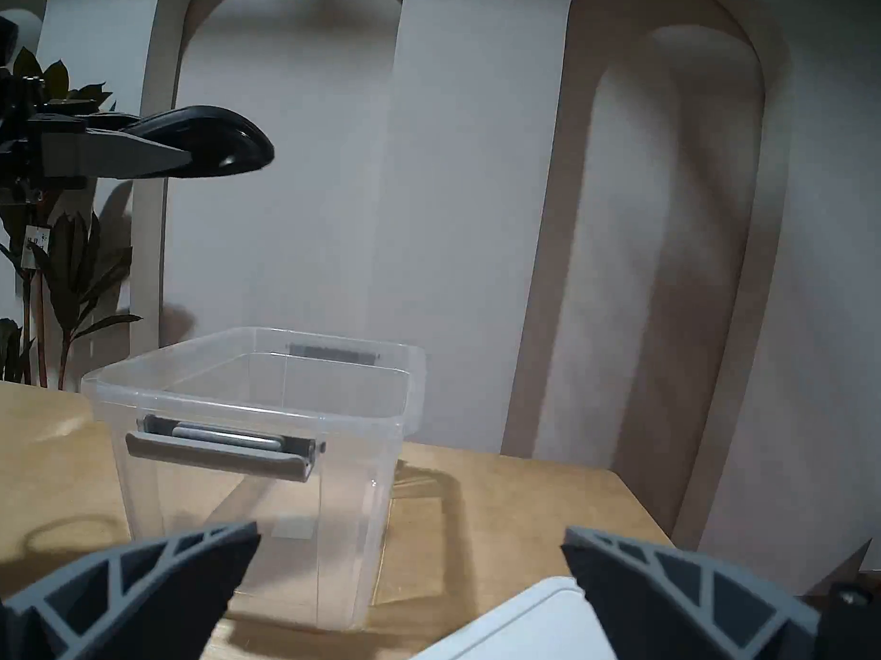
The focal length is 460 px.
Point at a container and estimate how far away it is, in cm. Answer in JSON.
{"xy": [271, 427], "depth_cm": 23.7}
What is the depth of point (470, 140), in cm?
133.8
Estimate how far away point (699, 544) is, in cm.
161.0
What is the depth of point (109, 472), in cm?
49.9
